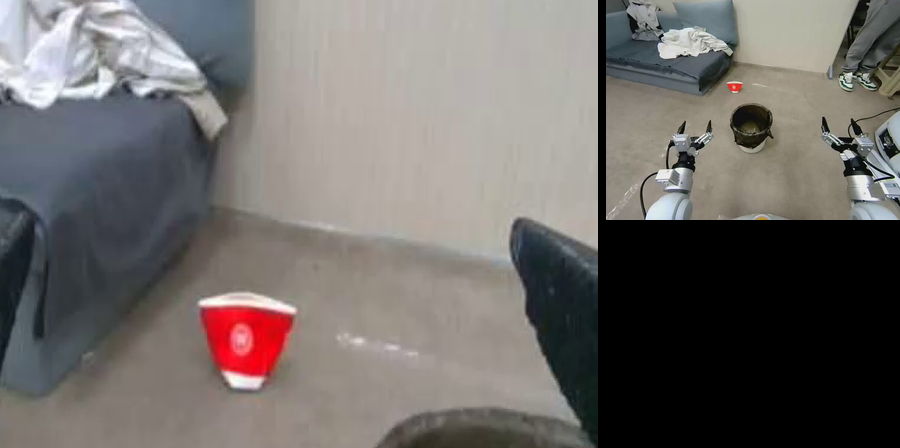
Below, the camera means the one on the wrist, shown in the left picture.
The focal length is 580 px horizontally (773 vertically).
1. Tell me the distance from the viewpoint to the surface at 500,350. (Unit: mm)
1103 mm.
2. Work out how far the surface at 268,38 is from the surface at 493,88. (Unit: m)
0.495 m.
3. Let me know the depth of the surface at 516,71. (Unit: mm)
1315 mm.
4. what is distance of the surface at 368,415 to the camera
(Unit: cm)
89.4 cm.
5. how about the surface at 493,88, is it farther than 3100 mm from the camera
No.
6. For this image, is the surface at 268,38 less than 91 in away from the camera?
Yes.
